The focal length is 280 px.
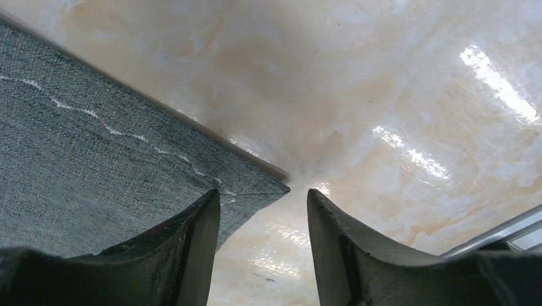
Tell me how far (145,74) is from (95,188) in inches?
3.16

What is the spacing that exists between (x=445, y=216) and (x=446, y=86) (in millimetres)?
98

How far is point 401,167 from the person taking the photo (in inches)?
5.93

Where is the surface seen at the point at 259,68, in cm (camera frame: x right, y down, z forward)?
(-0.5, -3.4, 11.4)

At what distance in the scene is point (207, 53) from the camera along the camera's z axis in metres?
0.110

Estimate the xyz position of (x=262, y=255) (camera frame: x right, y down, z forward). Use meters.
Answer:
(-0.006, 0.073, 0.203)

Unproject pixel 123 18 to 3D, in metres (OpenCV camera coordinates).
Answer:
(-0.053, -0.048, 0.101)

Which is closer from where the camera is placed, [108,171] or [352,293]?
[352,293]

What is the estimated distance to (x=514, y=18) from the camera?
103 millimetres

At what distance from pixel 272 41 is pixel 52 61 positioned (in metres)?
0.086

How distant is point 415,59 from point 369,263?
89mm

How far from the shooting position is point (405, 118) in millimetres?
131

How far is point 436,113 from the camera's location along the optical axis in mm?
129

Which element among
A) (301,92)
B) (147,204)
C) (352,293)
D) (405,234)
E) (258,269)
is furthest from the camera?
(258,269)

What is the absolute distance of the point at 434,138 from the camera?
0.139m

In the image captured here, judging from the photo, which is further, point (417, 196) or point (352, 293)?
point (417, 196)

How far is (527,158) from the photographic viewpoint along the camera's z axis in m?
0.149

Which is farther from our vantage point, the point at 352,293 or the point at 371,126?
the point at 371,126

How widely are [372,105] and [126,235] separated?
6.67 inches

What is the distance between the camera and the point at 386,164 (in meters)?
0.149

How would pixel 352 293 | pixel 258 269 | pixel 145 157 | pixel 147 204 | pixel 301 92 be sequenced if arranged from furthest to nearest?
pixel 258 269 > pixel 147 204 > pixel 145 157 > pixel 301 92 > pixel 352 293

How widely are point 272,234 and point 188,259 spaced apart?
0.353ft

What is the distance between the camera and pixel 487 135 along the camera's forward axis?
5.46 inches
